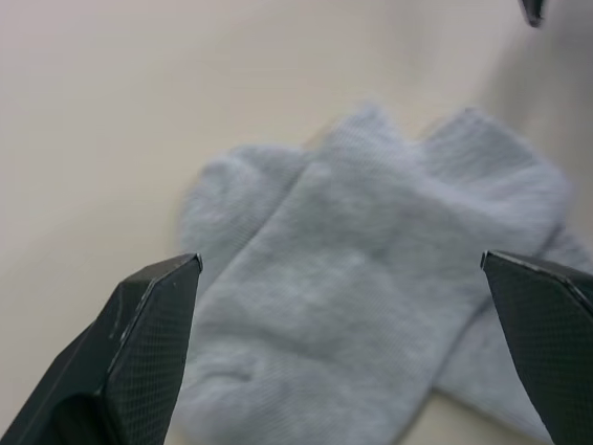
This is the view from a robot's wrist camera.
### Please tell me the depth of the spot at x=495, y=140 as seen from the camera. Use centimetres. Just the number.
16.8

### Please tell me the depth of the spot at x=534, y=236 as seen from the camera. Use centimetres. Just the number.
14.5

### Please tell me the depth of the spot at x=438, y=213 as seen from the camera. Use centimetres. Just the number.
15.0

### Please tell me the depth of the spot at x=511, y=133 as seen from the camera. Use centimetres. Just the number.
16.9

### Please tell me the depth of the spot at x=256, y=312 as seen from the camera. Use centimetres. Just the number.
14.5

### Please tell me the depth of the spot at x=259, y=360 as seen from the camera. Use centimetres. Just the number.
13.8

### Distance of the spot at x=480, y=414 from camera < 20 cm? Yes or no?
yes

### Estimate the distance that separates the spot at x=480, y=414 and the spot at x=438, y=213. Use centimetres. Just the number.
6.8

